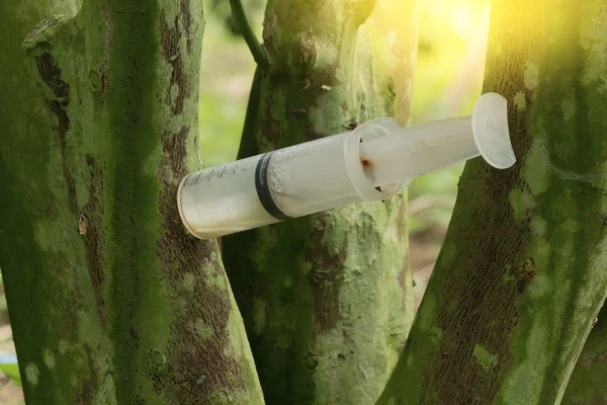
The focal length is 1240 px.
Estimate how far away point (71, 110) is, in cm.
51.8
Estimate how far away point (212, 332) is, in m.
0.517
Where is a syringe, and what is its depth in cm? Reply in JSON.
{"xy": [338, 169], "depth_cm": 45.8}
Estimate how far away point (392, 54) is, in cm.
67.4
